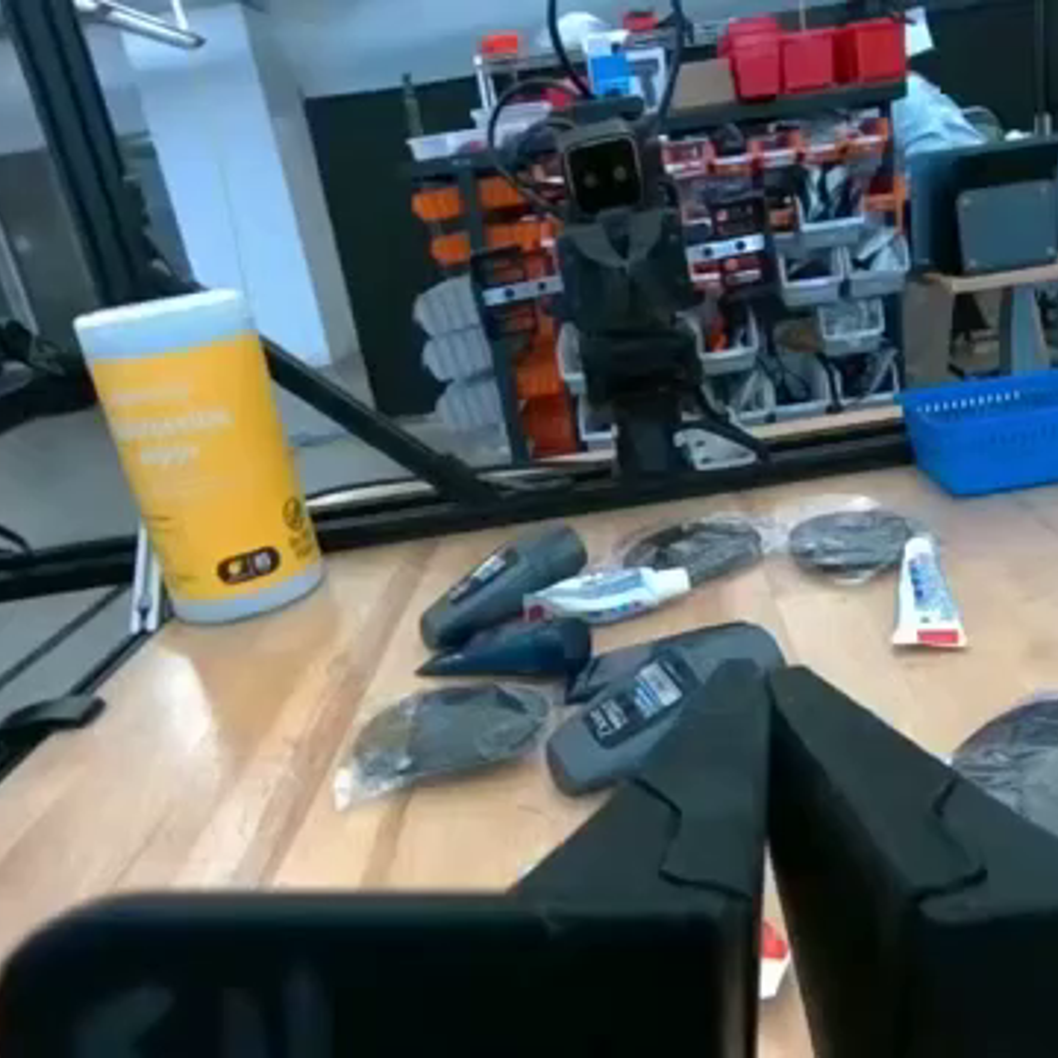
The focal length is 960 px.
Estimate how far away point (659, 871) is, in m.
0.061
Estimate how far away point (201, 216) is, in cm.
384.3
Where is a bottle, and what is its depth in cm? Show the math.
Position in the image: (171, 351)
Edges: (155, 300), (262, 608)
Span in the image = √((262 − 155)² + (608 − 300)²) = 326 px
Actual span ≈ 20.8 cm
Distance = focal length × actual span ÷ span in the image = 960 × 20.8 ÷ 326 = 61.3 cm
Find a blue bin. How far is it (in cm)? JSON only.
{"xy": [1021, 430], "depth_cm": 65.3}
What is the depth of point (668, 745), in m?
0.083
